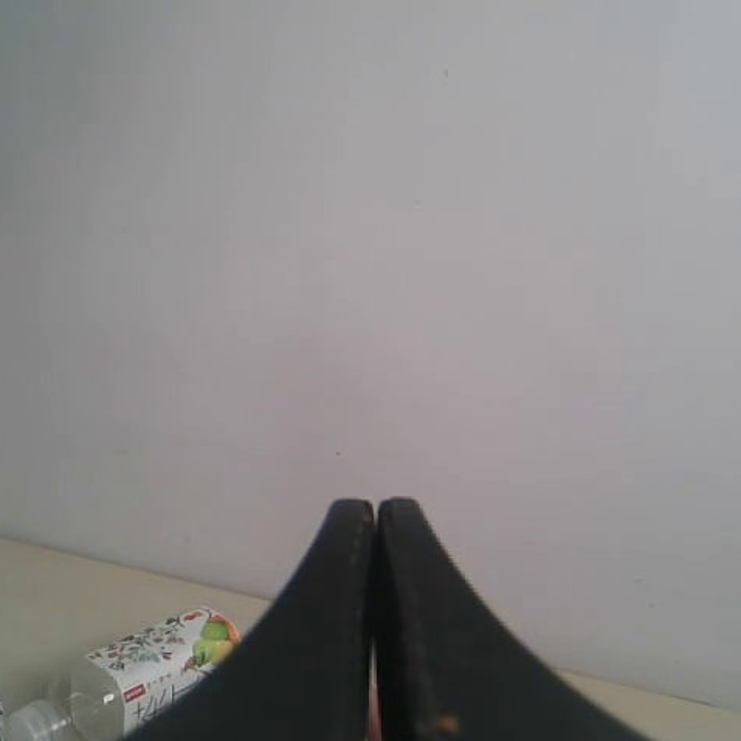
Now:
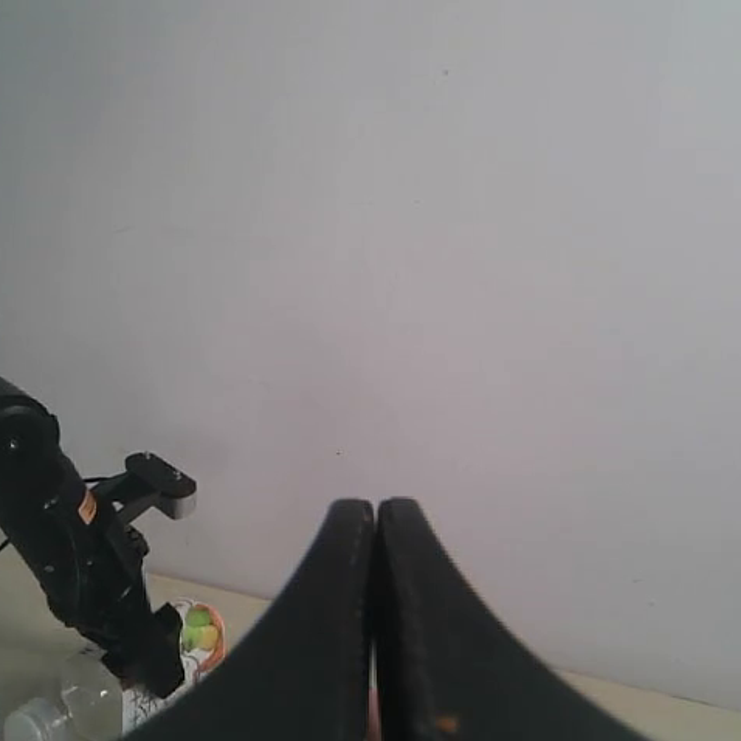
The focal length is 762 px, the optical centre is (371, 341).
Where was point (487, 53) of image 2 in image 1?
[490, 59]
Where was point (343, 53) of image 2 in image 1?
[347, 59]
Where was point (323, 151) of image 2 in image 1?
[326, 155]
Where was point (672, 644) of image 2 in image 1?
[672, 645]
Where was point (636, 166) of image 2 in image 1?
[637, 171]
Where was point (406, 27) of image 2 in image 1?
[410, 33]
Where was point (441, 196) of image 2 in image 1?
[443, 200]
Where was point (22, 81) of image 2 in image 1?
[28, 86]
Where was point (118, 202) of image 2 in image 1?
[123, 206]
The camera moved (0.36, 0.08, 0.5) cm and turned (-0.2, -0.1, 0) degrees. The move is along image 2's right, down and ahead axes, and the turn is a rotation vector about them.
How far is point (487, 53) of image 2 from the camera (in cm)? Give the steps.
Match in image 1: (490, 59)
Lens distortion: small
Corrected for the turn = (490, 59) rotated by (0.2, 0.1, 0) degrees = (492, 56)
Shift in x = 492 − 487 = 5 px, too small to triangulate
Depth by eye ≈ 61.0 cm
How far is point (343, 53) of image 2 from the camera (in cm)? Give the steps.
Match in image 1: (347, 59)
Lens distortion: small
Corrected for the turn = (347, 59) rotated by (0.2, 0.1, 0) degrees = (348, 56)
Shift in x = 348 − 343 = 5 px, too small to triangulate
Depth by eye ≈ 63.9 cm
